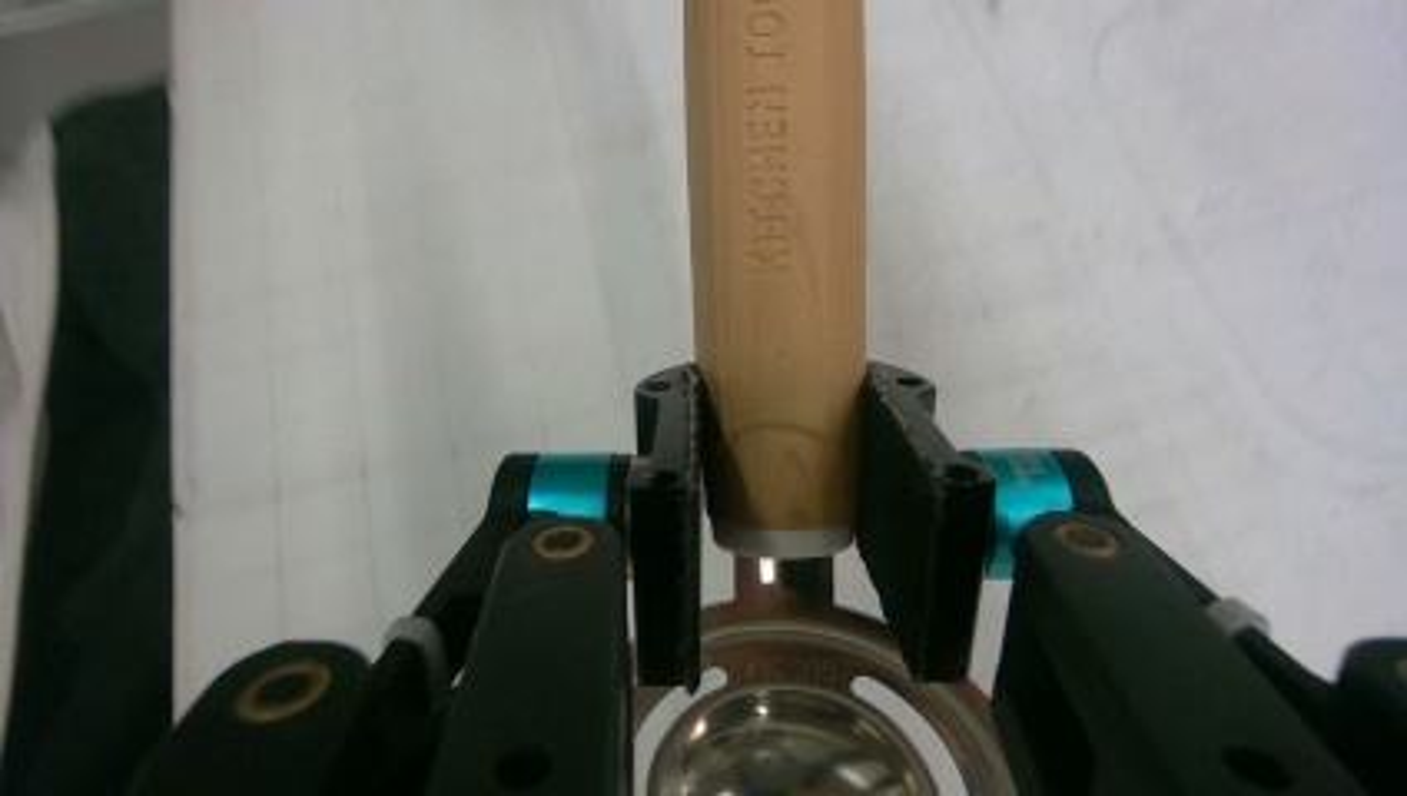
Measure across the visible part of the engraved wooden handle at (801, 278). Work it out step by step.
Real size ≈ 2.2 cm
Endpoints: (695, 278), (864, 278)
Apparent size = 864 - 695 = 169 px
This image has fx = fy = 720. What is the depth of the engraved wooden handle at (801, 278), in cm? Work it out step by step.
Depth = focal length * real size / apparent size = 720 * 2.2 / 169 = 9.4 cm
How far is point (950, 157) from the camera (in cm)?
20.5
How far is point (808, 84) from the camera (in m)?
0.09
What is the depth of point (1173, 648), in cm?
5.3
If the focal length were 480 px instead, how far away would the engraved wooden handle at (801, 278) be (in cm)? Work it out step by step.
Depth = focal length * real size / apparent size = 480 * 2.2 / 169 = 6.2 cm
